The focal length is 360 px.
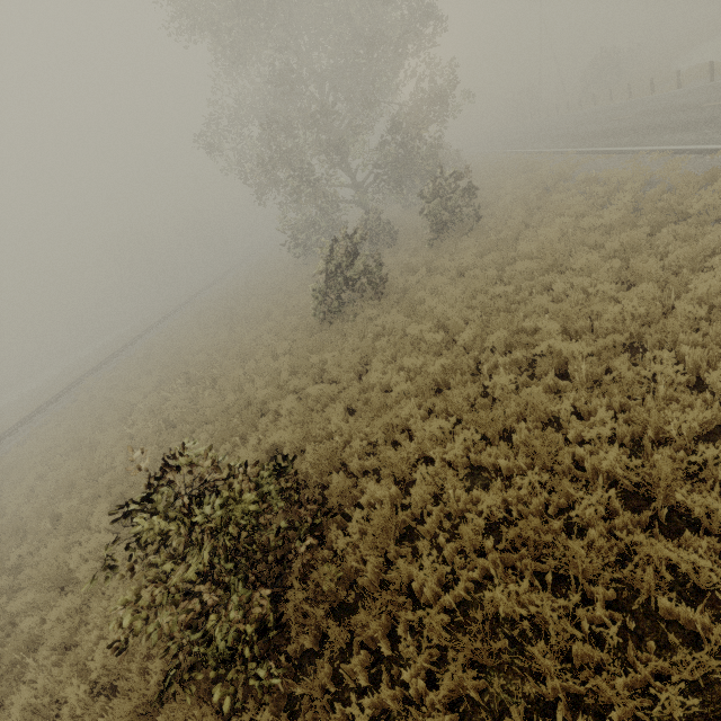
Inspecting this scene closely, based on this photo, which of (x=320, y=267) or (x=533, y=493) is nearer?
(x=533, y=493)

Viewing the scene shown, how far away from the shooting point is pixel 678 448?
4.77m

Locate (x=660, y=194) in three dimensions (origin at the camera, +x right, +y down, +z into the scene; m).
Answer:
(9.17, -5.07, 11.01)

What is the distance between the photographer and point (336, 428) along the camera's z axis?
27.9 ft

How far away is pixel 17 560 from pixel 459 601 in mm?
11895

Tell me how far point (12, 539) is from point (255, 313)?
14.4 m

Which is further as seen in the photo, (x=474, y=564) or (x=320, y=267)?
(x=320, y=267)

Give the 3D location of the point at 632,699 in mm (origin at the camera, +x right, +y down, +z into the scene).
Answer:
(2498, 3109, 3311)

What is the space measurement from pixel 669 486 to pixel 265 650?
17.1 ft

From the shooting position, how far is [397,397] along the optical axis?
29.3 feet

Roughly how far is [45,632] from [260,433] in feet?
18.2

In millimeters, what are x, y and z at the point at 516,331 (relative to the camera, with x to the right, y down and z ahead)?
(3747, -690, 8656)

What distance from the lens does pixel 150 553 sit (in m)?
4.40

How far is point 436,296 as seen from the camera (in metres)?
12.1

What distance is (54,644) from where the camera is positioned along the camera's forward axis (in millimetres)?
6797

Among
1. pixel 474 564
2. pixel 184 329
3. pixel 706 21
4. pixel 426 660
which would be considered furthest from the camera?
pixel 706 21

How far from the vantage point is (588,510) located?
4188 mm

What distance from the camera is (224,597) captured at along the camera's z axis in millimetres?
4398

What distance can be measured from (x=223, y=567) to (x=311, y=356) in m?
7.90

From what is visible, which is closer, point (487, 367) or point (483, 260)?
point (487, 367)

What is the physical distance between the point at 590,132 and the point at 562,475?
25.8 meters

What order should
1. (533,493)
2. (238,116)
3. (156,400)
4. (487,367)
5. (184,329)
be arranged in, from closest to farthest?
1. (533,493)
2. (487,367)
3. (156,400)
4. (238,116)
5. (184,329)

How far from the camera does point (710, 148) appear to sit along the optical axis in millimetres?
12227
